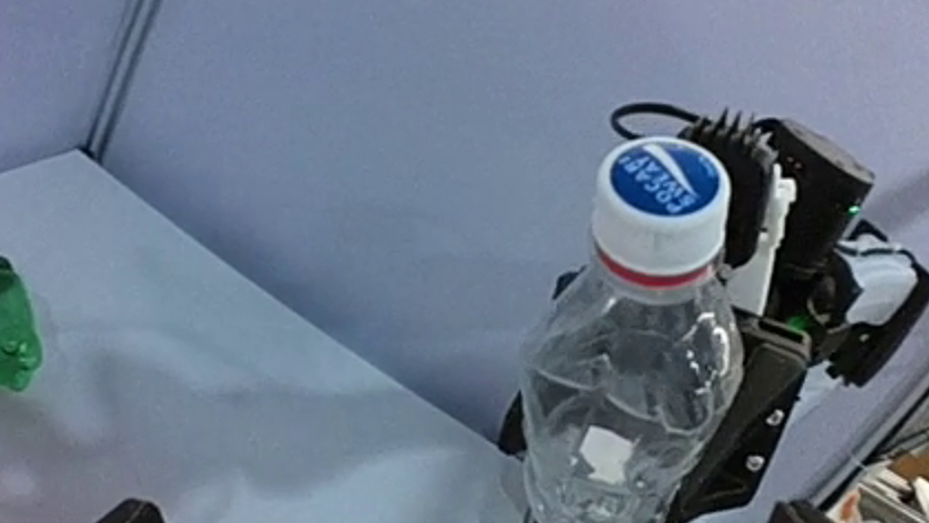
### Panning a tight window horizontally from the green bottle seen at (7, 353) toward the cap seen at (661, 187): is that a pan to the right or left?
Right.

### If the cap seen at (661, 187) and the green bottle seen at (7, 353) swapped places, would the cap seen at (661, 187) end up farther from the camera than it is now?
Yes.

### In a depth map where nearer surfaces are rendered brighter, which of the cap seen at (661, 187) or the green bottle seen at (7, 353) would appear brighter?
The cap.

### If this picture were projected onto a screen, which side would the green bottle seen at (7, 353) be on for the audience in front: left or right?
Left.

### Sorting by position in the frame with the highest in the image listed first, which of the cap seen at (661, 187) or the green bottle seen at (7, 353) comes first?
The cap.

